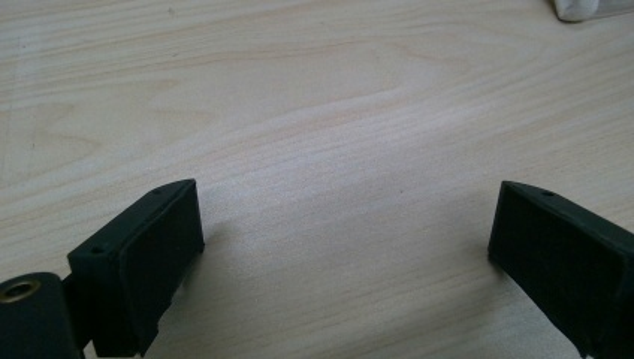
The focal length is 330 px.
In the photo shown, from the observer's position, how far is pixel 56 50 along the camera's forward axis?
138mm

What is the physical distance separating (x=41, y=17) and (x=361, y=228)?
0.564 feet

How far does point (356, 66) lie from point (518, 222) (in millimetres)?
85

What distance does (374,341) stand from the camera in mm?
86

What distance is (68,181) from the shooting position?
108 millimetres

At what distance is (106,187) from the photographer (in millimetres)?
107

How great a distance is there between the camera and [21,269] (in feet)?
0.311

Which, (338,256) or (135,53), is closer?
(338,256)

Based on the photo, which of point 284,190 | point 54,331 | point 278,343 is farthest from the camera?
point 284,190

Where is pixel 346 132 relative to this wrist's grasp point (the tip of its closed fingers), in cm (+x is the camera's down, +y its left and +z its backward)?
(-2.4, -0.1, -0.3)

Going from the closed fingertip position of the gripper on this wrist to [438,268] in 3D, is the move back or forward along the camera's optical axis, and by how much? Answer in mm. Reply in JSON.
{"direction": "back", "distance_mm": 19}

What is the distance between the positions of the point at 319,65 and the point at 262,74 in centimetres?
2.3

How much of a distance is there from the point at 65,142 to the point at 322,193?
0.094 metres

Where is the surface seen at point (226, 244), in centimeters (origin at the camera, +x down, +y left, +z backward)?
(2.0, 2.7, -9.8)

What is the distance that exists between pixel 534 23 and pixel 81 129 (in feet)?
0.632

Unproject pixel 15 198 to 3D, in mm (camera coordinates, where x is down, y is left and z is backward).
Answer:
(6, 99, -105)

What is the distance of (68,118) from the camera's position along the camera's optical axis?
12.0 cm

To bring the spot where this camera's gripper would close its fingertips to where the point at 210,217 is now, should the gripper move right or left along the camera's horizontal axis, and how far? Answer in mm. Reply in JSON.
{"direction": "left", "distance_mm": 43}

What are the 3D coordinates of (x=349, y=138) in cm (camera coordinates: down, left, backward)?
(-1.5, -1.1, -11.6)

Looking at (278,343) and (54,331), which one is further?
(278,343)

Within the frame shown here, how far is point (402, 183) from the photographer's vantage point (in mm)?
107

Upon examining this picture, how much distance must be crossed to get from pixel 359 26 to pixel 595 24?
0.345 ft

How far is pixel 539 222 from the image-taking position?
71mm

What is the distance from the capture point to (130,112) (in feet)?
0.399

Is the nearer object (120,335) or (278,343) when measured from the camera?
(120,335)

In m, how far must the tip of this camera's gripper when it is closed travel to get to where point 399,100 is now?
0.044

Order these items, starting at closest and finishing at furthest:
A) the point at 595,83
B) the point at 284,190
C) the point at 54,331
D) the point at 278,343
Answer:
the point at 54,331
the point at 278,343
the point at 284,190
the point at 595,83
